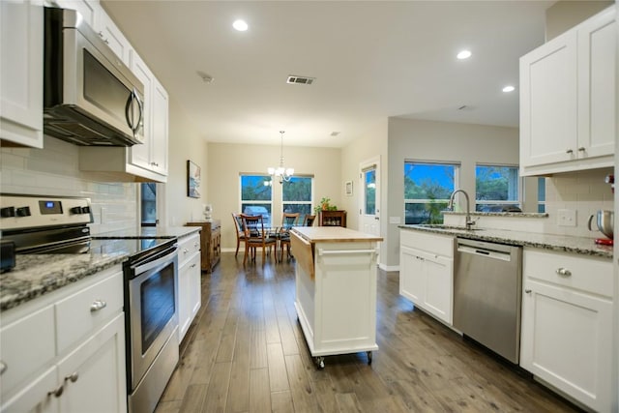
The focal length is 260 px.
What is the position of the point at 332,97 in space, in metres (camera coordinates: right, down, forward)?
(0.33, -1.59, 3.76)

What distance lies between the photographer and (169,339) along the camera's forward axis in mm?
1704

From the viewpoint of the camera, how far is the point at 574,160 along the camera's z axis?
175 cm

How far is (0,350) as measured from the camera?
0.62 m

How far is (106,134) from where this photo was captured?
1552mm

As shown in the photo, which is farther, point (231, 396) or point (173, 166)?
point (173, 166)

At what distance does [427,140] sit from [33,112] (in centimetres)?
514

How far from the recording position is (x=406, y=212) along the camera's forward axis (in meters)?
4.93

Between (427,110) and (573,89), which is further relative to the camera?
(427,110)

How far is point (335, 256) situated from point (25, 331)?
1502 mm

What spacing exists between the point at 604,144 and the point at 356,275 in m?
1.75

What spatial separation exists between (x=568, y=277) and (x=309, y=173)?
582 centimetres

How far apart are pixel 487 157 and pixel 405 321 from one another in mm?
4179

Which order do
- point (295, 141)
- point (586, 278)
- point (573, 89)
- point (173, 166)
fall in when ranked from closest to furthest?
point (586, 278)
point (573, 89)
point (173, 166)
point (295, 141)

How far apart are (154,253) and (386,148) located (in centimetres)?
417

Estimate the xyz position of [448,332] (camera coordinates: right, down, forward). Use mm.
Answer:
(1291, 1170, 2398)

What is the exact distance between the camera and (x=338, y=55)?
8.93 feet

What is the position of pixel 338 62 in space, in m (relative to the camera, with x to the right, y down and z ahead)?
(0.32, -1.59, 2.85)

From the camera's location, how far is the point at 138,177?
213cm

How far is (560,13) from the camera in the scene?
206 cm

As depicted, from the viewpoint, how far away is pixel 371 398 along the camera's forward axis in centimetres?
157

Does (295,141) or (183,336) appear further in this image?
(295,141)

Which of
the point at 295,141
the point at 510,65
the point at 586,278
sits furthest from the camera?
the point at 295,141
